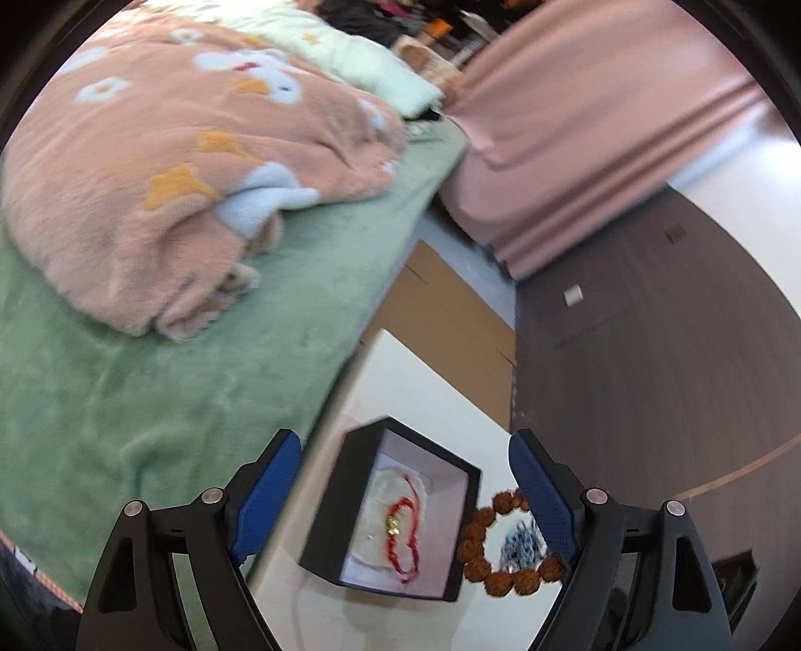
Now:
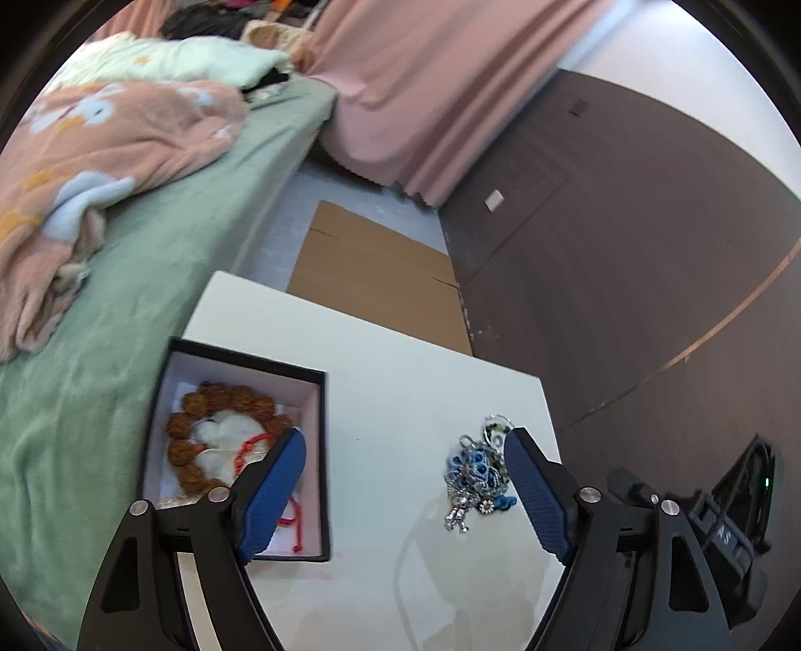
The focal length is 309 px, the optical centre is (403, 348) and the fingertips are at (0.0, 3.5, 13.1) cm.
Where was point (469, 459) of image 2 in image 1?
[523, 540]
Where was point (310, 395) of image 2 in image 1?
[457, 479]
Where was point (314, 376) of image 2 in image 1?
[468, 468]
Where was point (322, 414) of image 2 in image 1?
[469, 498]
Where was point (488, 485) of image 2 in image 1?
[527, 561]
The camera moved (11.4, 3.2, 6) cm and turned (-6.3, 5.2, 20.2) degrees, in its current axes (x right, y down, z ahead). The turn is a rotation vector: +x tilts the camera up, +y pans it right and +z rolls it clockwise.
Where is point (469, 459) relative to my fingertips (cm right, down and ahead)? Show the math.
Same point in image 1: (523, 540)
Lens distortion: too large to triangulate
Depth by eye ≈ 25.7 cm
Right of the camera ≈ 5.9 cm
Down from the camera ≈ 9.8 cm
Offset = (right, down, depth) - fingertips = (5.9, 9.8, 25.7) - (0.0, 3.5, 13.1) = (5.9, 6.3, 12.6) cm
If I closed now, would that point be between the fingertips? no
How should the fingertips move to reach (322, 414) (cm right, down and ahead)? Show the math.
Same point in image 1: (469, 498)
Lens distortion: too large to triangulate
Depth by eye ≈ 17.2 cm
Right of the camera ≈ -4.7 cm
Down from the camera ≈ 3.8 cm
Offset = (right, down, depth) - fingertips = (-4.7, 3.8, 17.2) - (0.0, 3.5, 13.1) = (-4.7, 0.3, 4.1) cm
If I closed now, would that point be between the fingertips? no
